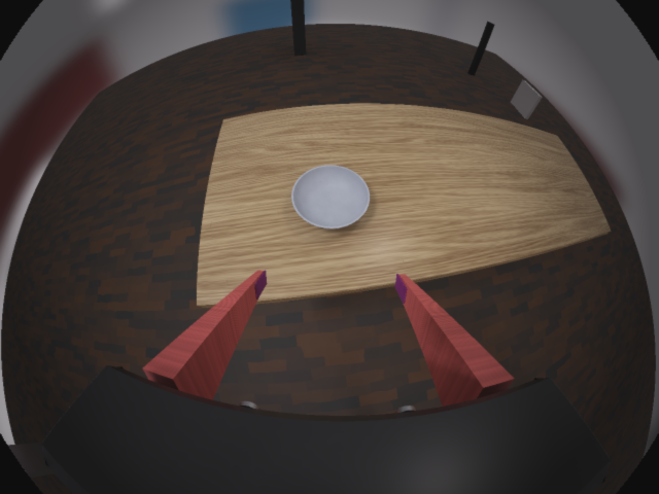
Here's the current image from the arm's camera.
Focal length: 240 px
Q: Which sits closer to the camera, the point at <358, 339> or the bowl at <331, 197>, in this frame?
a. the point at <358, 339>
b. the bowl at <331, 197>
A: b
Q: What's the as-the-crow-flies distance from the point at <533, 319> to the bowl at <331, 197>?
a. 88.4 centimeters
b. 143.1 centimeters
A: b
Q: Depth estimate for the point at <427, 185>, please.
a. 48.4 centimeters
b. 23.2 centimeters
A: a
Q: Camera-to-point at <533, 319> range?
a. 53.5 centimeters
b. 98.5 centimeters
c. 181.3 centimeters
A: b
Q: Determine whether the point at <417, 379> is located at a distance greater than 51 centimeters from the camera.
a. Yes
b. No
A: a
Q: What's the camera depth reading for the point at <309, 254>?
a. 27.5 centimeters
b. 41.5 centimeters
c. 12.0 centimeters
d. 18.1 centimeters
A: b
